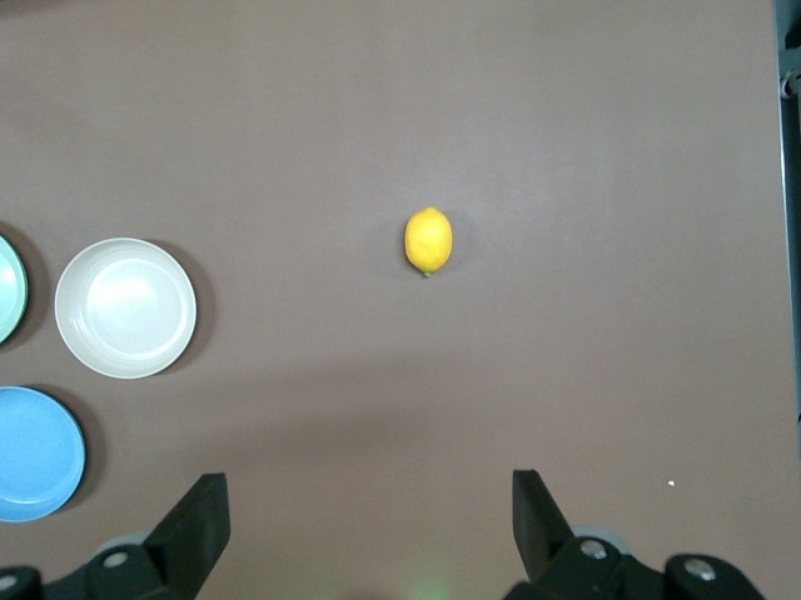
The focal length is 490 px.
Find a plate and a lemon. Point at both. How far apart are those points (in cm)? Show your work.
Plate: at (127, 306), depth ≈ 69.0 cm
Lemon: at (429, 234), depth ≈ 63.3 cm
Difference in the image plane ≈ 44.1 cm
Depth difference = 69.0 - 63.3 = 5.7 cm
Distance = √(difference in the image plane² + depth difference²) = √(44.1² + 5.7²) = 44.5 cm
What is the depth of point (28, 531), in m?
0.72
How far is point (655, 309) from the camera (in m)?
0.70
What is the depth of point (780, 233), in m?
0.69
